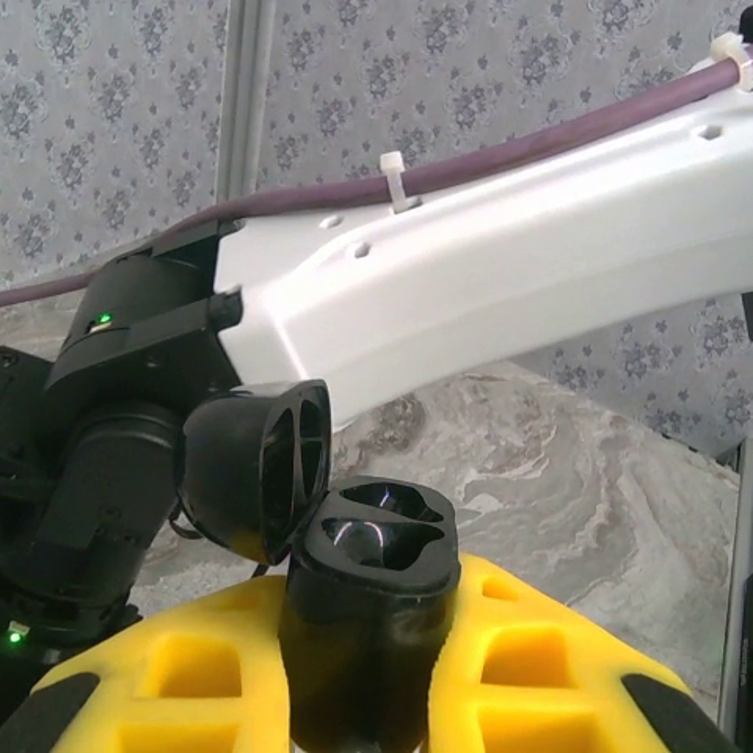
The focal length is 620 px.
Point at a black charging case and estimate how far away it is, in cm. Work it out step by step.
Pixel: (366, 661)
Endpoints: (282, 606), (449, 629)
Size in pixels = √((449 - 282)² + (629 - 606)²) = 169 px
Real size ≈ 1.9 cm
Distance from the camera = focal length × real size / size in pixels = 620 × 1.9 / 169 = 7.0 cm
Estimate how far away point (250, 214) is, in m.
0.18
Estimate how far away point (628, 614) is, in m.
0.46
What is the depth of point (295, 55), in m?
0.77
